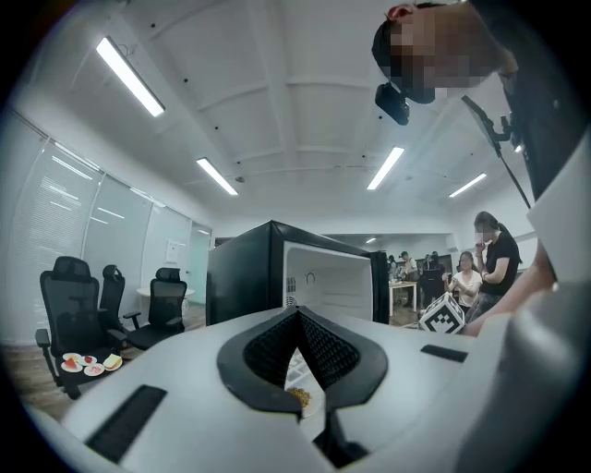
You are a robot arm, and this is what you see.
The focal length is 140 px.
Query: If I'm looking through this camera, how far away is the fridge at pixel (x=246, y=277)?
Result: 0.18m.
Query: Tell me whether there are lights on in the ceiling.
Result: Yes, several long lights on the ceiling are lit.
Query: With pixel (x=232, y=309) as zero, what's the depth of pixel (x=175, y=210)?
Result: 2.39m.
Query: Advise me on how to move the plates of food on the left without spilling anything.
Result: Lift each plate from its edges and keep it level so the food doesn't slide off.
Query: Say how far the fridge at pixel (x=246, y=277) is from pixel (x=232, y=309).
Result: 0.08m.
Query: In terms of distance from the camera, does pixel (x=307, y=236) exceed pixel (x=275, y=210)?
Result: No.
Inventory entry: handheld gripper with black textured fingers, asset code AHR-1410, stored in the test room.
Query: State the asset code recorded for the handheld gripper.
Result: The asset code recorded for the handheld gripper is AHR-1410.
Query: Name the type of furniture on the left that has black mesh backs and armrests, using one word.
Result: Chair
